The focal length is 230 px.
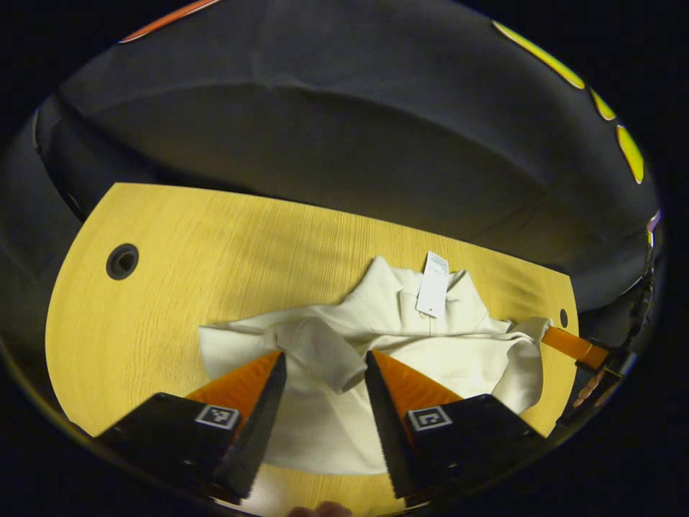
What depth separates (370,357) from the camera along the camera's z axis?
0.454 feet

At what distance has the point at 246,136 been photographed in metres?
0.165

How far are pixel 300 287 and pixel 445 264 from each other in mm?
176

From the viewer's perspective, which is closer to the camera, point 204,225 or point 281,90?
point 281,90

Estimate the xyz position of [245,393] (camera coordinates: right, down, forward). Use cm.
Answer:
(-4.5, 7.1, 8.2)

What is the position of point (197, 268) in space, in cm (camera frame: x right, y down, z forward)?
(-14.3, 1.1, 19.1)

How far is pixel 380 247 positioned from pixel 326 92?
0.190 metres

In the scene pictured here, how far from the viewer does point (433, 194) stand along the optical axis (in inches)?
8.75

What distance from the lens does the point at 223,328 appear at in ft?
0.540

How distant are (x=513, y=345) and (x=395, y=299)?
0.171 m

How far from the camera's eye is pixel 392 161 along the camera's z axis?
0.188m

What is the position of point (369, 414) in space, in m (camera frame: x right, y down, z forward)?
(0.022, 0.139, 0.141)

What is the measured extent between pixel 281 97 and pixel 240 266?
0.177m

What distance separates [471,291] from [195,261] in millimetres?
307

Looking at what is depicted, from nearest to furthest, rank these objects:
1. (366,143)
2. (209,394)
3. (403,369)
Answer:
(209,394) < (403,369) < (366,143)

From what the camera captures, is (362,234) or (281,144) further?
(362,234)

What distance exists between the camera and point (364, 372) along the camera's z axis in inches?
5.23

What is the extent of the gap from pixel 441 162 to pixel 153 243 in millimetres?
308

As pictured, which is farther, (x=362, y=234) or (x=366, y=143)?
(x=362, y=234)

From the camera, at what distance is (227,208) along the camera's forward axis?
23.7cm

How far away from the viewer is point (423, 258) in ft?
0.876

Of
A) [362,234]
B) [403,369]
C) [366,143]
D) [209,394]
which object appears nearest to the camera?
[209,394]

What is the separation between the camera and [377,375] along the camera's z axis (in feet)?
0.372
